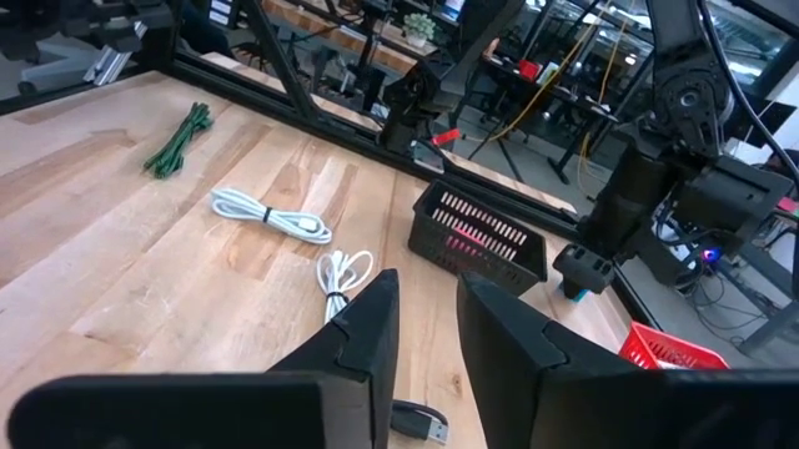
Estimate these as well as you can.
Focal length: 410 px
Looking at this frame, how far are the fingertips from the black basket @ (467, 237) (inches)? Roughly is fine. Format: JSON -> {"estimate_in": 13}
